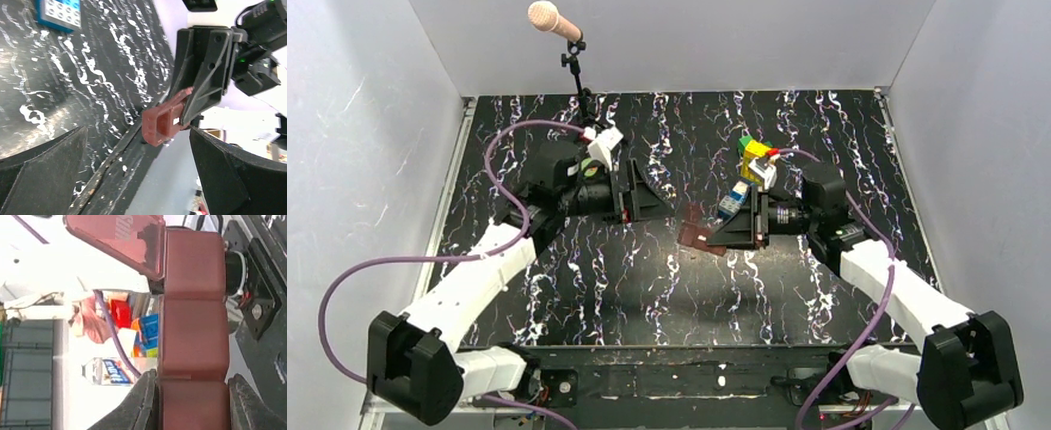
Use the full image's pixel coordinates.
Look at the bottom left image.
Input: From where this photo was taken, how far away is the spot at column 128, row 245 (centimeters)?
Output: 12.9 cm
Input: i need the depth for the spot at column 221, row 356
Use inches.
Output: 5.0 in
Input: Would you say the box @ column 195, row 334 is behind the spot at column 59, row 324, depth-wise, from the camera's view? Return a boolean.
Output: false
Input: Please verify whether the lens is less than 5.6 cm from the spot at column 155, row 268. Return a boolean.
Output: false
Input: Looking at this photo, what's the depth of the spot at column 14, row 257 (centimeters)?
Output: 51.0 cm
